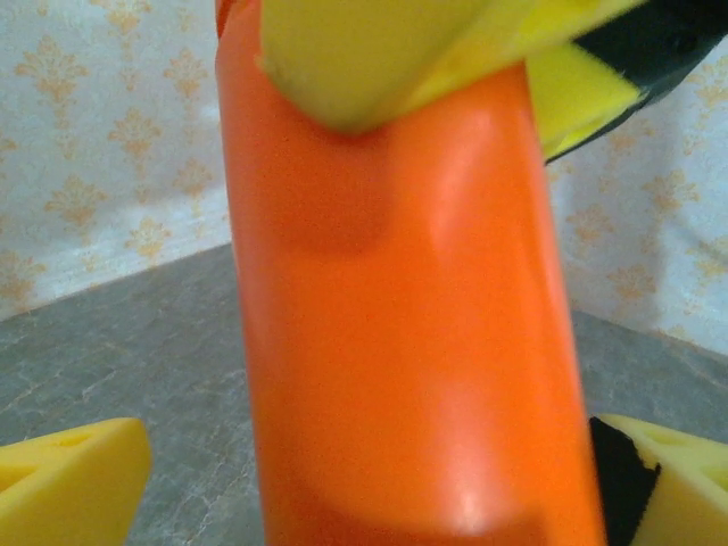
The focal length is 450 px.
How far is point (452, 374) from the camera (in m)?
0.053
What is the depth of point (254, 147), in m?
0.065
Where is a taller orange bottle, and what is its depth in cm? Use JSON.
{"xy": [421, 420], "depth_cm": 5.3}
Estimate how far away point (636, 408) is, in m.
0.412
